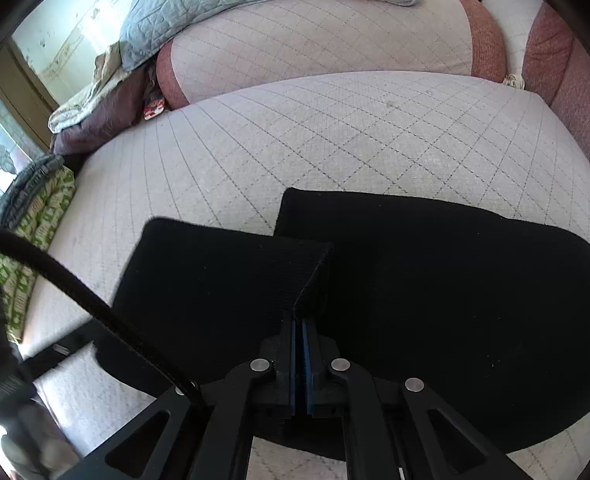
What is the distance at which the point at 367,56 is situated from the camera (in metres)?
0.32

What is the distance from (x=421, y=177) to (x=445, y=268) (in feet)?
0.31

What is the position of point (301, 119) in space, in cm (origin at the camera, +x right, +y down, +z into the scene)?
(0.8, -14.7, 26.4)

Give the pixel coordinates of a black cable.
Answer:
(84, 294)

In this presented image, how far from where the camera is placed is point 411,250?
0.13m

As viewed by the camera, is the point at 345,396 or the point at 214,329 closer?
the point at 345,396

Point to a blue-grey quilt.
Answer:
[219, 9]

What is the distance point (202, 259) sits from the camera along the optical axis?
0.14 metres

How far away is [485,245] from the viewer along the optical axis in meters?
0.12

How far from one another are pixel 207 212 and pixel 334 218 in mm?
136

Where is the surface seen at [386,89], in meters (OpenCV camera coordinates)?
(0.127, -0.211, 0.268)

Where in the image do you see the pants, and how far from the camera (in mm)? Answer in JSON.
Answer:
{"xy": [228, 282], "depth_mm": 132}

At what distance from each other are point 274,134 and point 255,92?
17.4 centimetres

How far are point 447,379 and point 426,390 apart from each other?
0.06 meters

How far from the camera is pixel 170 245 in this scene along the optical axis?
155 millimetres

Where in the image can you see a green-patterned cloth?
(37,227)

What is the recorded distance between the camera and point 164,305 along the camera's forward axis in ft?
0.45

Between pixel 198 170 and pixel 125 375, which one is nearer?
pixel 125 375

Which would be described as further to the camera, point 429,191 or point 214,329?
point 429,191

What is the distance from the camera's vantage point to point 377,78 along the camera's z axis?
296 millimetres

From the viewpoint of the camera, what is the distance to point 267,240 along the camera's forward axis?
134 mm

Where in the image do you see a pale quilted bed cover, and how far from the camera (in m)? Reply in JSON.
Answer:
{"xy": [297, 142], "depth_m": 0.240}
